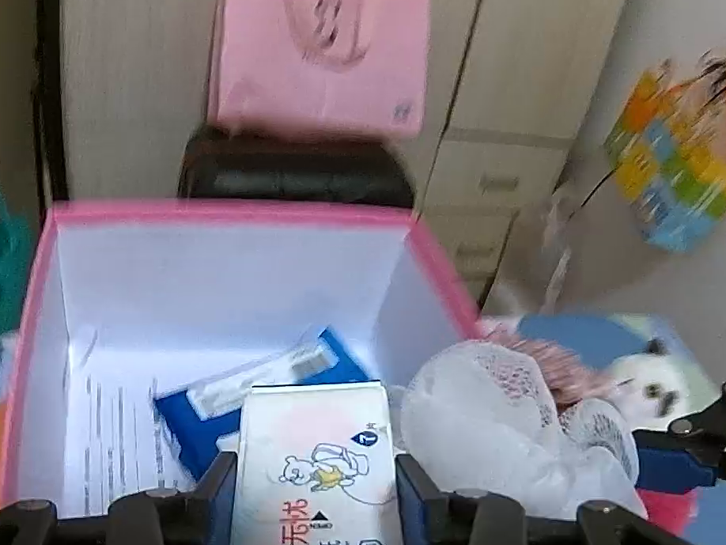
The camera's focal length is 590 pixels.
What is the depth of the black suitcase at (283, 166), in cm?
91.4
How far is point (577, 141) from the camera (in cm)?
118.5
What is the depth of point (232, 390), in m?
0.33
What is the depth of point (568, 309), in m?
1.27
